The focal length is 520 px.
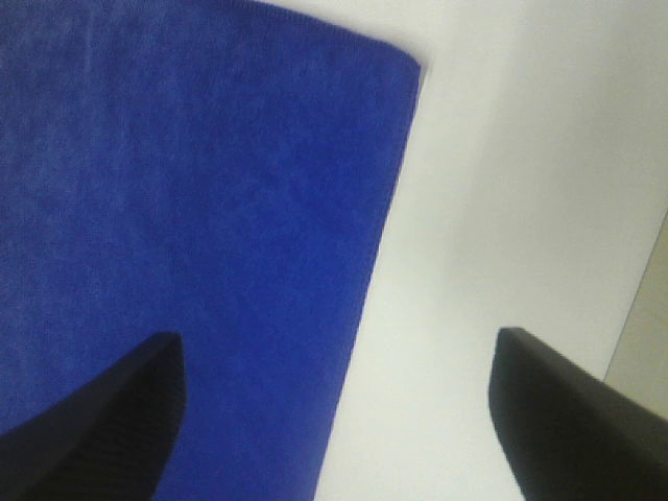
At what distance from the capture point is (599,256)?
261 mm

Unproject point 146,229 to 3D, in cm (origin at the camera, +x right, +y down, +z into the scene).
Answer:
(-10.5, -0.2, 29.4)

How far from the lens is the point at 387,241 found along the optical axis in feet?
0.91

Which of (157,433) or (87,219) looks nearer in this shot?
(157,433)

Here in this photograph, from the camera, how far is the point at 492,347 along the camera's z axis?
274mm

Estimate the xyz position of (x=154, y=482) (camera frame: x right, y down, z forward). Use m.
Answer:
(-0.036, 0.050, 0.106)

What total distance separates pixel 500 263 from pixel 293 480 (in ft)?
0.56

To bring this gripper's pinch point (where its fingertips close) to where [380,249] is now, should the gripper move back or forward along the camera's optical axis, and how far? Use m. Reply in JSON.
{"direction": "forward", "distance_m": 0.156}

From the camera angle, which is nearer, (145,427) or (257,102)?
(145,427)

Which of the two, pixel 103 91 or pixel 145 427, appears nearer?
pixel 145 427

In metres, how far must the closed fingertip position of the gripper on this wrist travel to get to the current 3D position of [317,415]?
0.19

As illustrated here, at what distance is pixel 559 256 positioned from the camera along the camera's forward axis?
0.864ft

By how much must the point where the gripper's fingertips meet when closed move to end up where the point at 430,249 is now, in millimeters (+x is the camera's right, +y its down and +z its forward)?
(50, -22, 153)

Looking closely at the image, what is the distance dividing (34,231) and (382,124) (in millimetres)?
209

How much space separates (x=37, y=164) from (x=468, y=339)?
10.17 inches

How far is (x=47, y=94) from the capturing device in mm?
293

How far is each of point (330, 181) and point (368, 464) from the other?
15.9 centimetres

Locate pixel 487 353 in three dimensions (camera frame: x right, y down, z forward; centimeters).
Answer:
(8.1, 6.3, 27.5)

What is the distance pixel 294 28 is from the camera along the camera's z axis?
0.27 m

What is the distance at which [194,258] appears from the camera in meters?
0.29

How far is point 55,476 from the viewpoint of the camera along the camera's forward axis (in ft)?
0.23

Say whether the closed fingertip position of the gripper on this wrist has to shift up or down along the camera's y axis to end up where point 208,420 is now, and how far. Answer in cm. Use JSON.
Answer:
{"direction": "down", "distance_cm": 7.7}

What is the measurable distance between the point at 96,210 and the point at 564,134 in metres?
0.25

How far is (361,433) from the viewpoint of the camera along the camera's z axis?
291 mm

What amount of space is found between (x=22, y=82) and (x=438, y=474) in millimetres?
316
